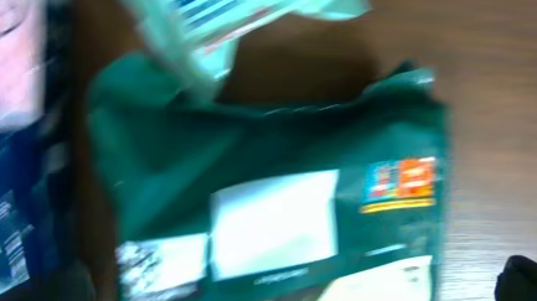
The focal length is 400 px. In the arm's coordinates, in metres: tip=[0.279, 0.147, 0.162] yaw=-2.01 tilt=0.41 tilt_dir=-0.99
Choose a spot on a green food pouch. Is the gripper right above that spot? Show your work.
Green food pouch: pixel (279, 200)
Where the gripper would land: (256, 190)
Gap right in the picture ≈ 0.011 m
Gap up in the picture ≈ -0.006 m
Picture right, in the arm's axes = (cos(yaw), sin(yaw)) = (cos(-2.01), sin(-2.01)) = (-0.425, -0.905)
Picture up, in the arm's axes = (-sin(yaw), cos(yaw)) = (0.905, -0.425)
Move = gap right × picture right + gap up × picture up = 0.011 × (-0.425, -0.905) + (-0.006) × (0.905, -0.425) = (-0.010, -0.007) m
Target = tip + move = (0.279, 0.147) + (-0.010, -0.007) = (0.269, 0.140) m
Length of the move = √((-0.010)² + (-0.007)²) = 0.012 m
Lined up (within 0.02 m)? 0.012 < 0.02, so yes
